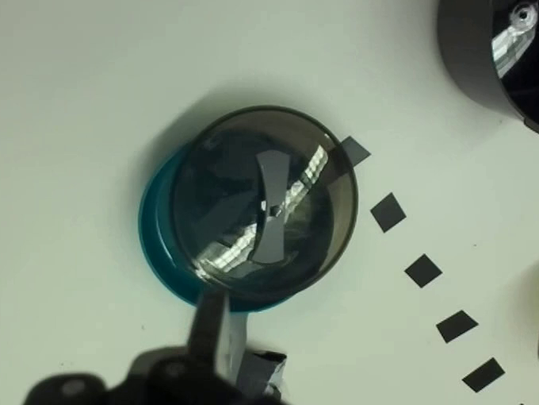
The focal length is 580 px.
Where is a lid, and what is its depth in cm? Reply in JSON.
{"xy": [267, 206], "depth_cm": 32.8}
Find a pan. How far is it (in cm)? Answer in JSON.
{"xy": [158, 241], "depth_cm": 35.6}
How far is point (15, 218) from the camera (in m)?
0.352
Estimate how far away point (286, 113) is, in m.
0.335
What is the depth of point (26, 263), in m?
0.363
